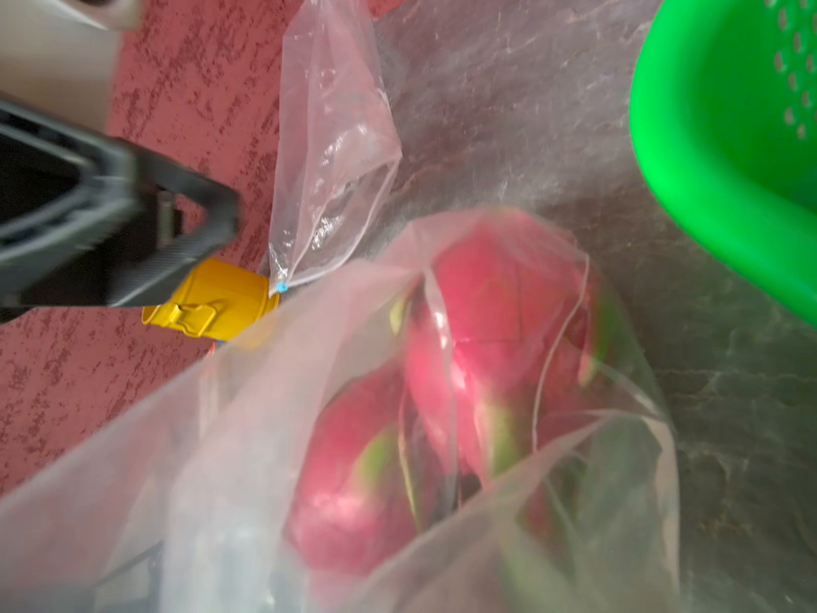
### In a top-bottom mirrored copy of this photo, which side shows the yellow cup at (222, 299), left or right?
Left

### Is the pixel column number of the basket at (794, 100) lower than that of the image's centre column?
No

